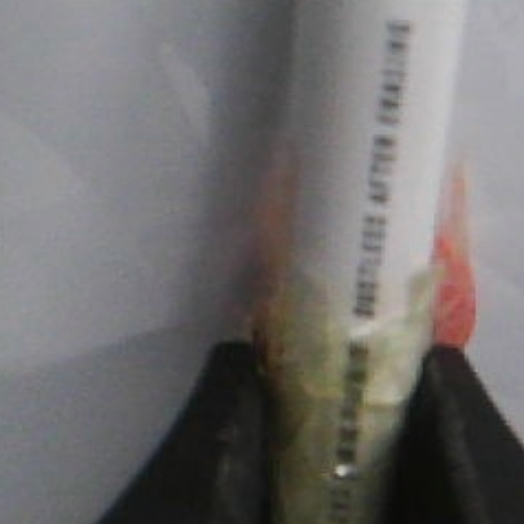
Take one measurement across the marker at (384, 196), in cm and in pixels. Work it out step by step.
Real span: about 1.3 cm
Opposite edges: (292, 187), (437, 202)
Span in the image = sqrt((437 - 292)^2 + (202 - 187)^2) = 146 px
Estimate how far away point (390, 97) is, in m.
0.086
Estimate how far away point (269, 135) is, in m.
0.113
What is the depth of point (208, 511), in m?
0.080
